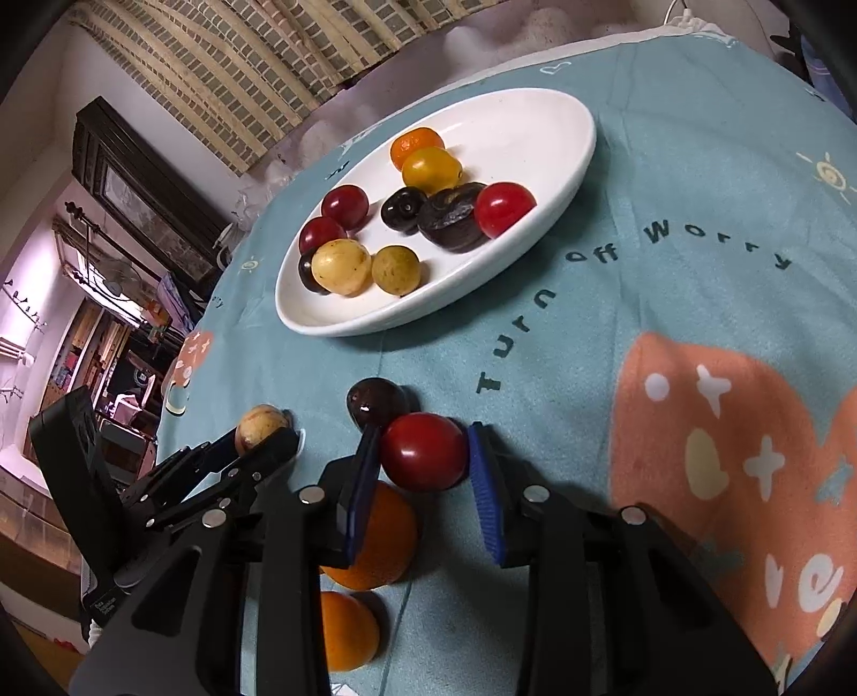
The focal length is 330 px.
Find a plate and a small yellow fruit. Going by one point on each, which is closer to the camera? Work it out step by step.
Plate: pixel (531, 136), depth ≈ 19.3 cm
Small yellow fruit: pixel (394, 264), depth ≈ 16.6 cm
Compare the depths: 16.6 < 19.3
Closer to the camera: small yellow fruit
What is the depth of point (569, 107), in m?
0.151
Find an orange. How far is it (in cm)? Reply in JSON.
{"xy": [388, 549], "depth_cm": 9.7}
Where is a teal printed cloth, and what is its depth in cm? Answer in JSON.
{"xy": [664, 354], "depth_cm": 8.8}
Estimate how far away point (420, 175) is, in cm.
20.0
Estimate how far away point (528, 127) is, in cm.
19.6
